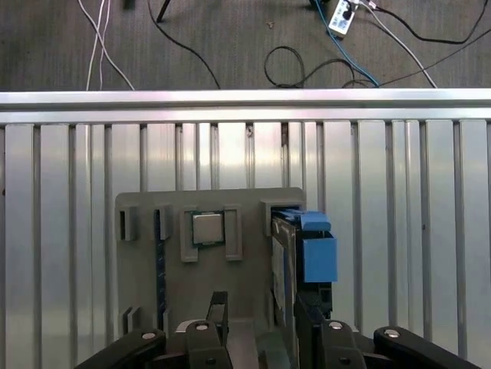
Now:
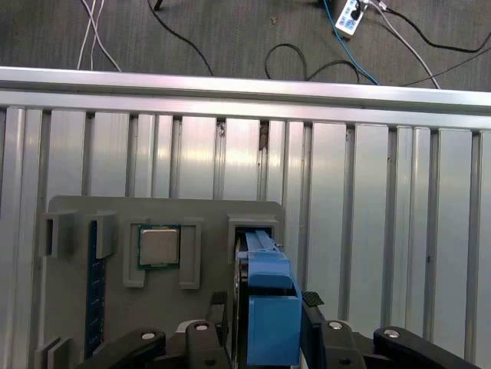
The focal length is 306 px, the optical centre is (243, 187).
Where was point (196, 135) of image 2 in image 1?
[230, 138]
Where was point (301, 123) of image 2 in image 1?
[314, 123]
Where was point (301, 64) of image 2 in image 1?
[299, 64]
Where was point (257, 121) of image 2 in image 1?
[278, 123]
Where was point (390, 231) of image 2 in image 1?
[391, 205]
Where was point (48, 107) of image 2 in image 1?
[109, 122]
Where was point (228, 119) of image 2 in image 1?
[255, 123]
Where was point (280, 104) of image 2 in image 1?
[296, 109]
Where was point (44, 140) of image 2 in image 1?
[107, 149]
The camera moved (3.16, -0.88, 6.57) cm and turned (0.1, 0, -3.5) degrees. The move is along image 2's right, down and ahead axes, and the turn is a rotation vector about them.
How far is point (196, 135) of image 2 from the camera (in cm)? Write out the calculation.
Match in image 1: (230, 138)
Lens distortion: small
Without the rotation = (230, 138) rotated by (-0.1, 0, 3.5) degrees = (233, 138)
Shift in x = 233 - 196 = 37 px
Pixels from centre = 233 - 243 = -10 px
Depth = (focal length · move right - pixels from centre · move ahead) / shift = (306 · 3.16 - (-10) · 6.57) / 37 = (966.96 - (-65.7)) / 37 = 1032.66 / 37 = 27.9 cm
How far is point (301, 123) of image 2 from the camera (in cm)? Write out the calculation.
Match in image 1: (314, 123)
Lens distortion: small
Without the rotation = (314, 123) rotated by (-0.1, 0, 3.5) degrees = (318, 128)
Shift in x = 318 - 301 = 17 px
Pixels from centre = 318 - 243 = 75 px
Depth = (focal length · move right - pixels from centre · move ahead) / shift = (306 · 3.16 - 75 · 6.57) / 17 = (966.96 - 492.75) / 17 = 474.21 / 17 = 27.9 cm
